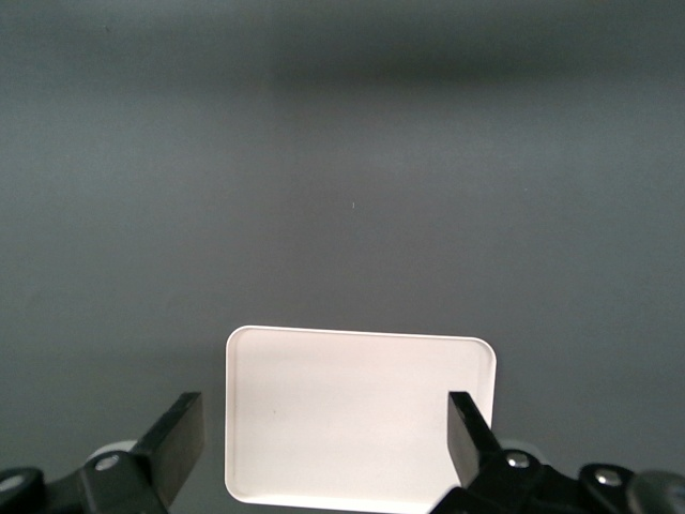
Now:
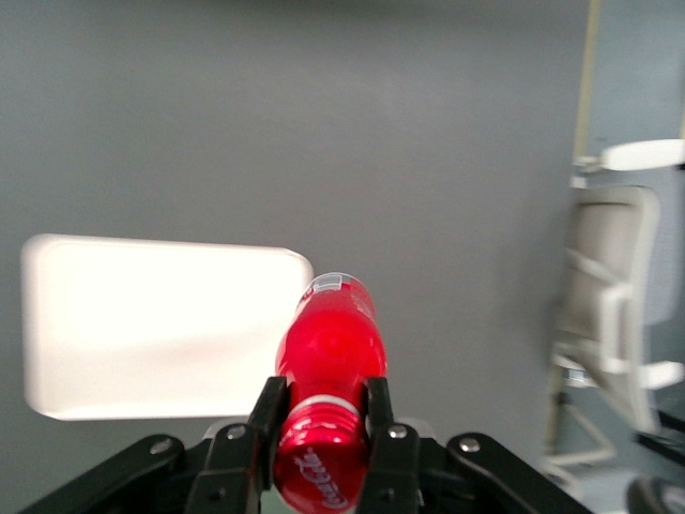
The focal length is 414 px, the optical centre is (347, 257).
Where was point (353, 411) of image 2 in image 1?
moved
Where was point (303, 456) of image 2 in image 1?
moved
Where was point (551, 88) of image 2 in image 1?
out of view
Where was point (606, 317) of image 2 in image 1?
out of view
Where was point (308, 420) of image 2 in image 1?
moved
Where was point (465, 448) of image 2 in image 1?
on the gripper
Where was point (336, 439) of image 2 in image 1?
moved
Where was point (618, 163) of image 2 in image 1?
out of view
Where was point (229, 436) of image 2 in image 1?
on the gripper
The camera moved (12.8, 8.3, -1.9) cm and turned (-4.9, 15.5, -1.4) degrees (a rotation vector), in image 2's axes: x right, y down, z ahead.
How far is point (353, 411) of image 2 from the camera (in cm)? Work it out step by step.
Match in image 1: it moved, so can't triangulate
Estimated depth: about 13.5 cm
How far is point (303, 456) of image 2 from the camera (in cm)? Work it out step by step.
Match in image 1: it moved, so can't triangulate
Estimated depth: about 12.3 cm
